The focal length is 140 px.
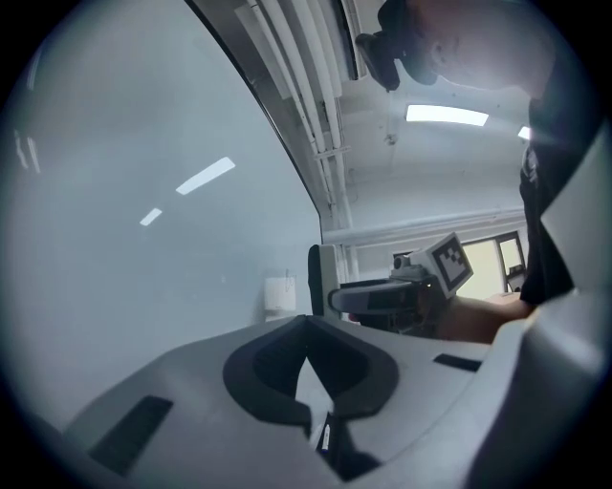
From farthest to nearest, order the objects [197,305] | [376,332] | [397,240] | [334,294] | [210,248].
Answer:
[397,240], [334,294], [210,248], [197,305], [376,332]

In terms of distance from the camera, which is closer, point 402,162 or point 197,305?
point 197,305

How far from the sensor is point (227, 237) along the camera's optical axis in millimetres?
144

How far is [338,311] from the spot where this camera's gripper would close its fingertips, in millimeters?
67

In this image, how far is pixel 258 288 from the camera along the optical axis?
18.6cm

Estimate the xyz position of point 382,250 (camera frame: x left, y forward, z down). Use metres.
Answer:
(-1.217, 2.141, 0.095)

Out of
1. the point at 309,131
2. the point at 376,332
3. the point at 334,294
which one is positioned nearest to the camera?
the point at 376,332

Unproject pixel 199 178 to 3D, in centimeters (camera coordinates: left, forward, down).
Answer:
(10.1, 11.1, -6.3)

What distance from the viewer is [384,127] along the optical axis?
5.197 ft

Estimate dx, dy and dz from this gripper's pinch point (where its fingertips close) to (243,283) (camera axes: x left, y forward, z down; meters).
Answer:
(0.083, 0.050, -0.008)

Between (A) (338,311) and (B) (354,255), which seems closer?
(A) (338,311)

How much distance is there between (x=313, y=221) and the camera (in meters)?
0.565

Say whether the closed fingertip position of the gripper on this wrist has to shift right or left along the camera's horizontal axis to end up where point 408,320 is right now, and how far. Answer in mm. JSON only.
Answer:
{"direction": "right", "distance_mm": 126}

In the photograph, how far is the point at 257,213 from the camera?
0.206m

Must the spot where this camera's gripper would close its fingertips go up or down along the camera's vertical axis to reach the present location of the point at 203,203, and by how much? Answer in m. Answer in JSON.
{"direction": "up", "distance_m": 0.092}

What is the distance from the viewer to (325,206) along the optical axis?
2430 millimetres

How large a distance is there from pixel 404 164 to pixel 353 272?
7.359 ft

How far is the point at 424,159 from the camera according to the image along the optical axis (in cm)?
202.3

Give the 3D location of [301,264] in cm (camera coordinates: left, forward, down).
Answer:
(1.3, 37.3, 5.1)

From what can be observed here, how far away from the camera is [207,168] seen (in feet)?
0.396

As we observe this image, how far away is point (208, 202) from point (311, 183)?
2.393 metres

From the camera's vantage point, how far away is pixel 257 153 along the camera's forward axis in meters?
0.216

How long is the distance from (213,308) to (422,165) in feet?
11.322

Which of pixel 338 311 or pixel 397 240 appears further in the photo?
pixel 397 240

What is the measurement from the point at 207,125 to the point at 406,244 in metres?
2.648

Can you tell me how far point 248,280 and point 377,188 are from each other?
8.858 ft

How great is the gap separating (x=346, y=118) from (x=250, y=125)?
2.077 m
